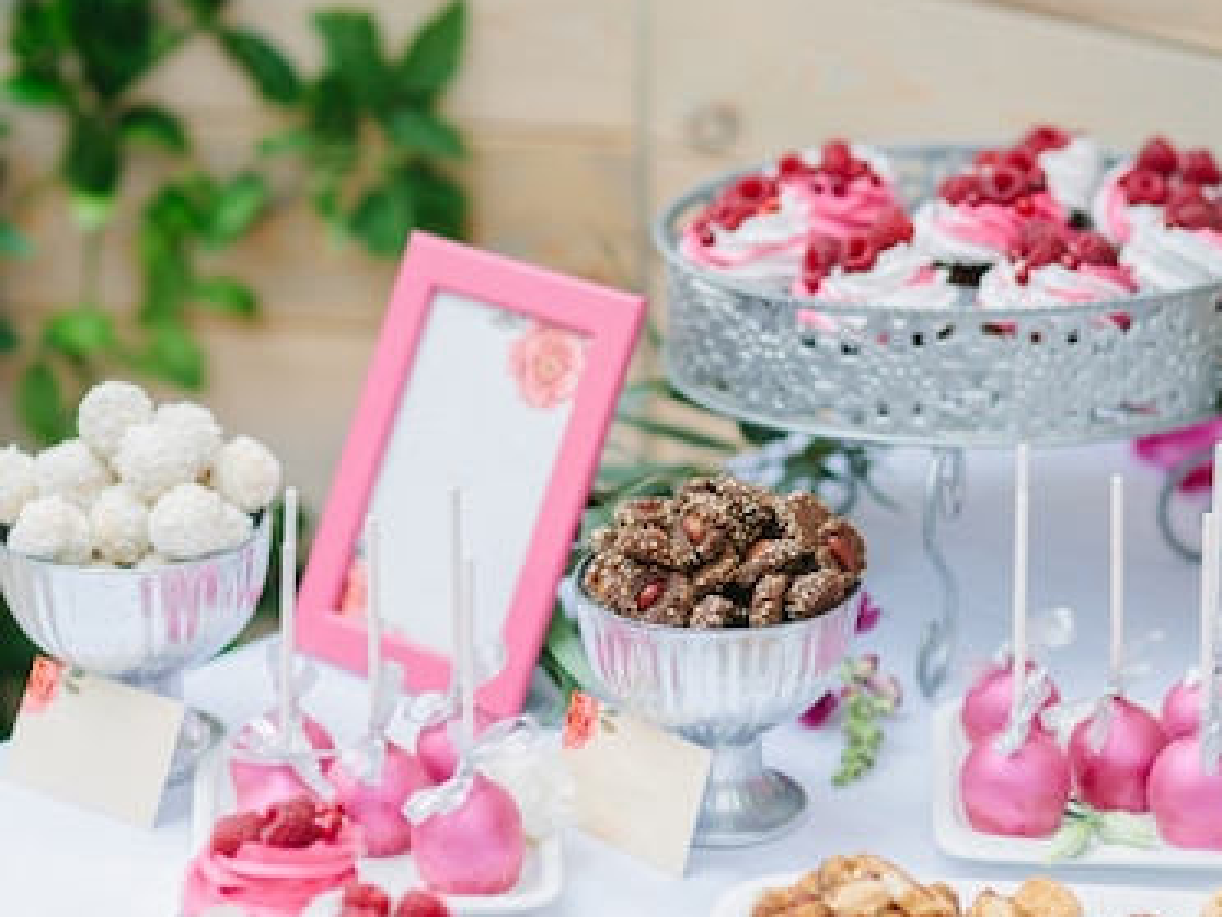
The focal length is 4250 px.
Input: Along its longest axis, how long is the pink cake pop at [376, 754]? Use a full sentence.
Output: The length of the pink cake pop at [376, 754] is about 0.14 metres.
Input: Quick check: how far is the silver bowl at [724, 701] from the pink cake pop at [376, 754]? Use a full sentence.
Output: The 3D distance between the silver bowl at [724, 701] and the pink cake pop at [376, 754] comes to 0.14 metres.
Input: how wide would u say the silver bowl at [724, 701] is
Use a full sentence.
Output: The estimated width of the silver bowl at [724, 701] is 0.12 metres.
